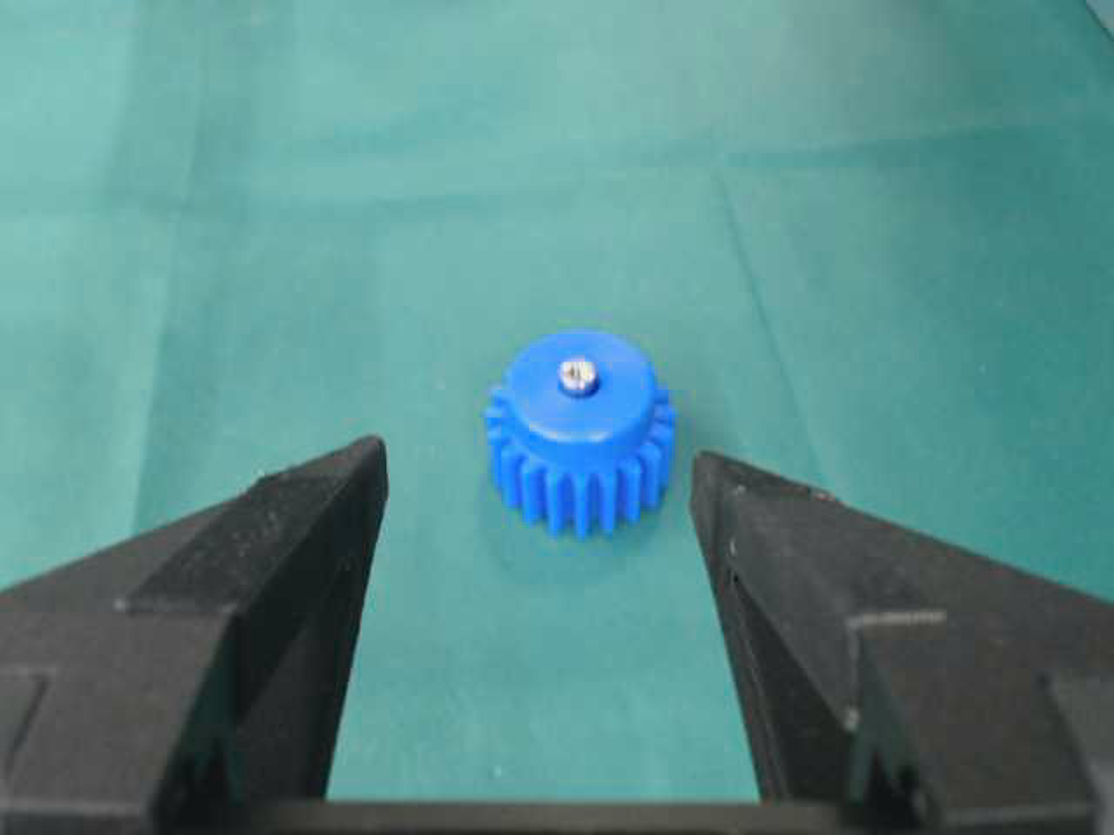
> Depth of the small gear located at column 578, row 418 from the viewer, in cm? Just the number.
36.3
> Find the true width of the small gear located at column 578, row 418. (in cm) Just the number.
6.3
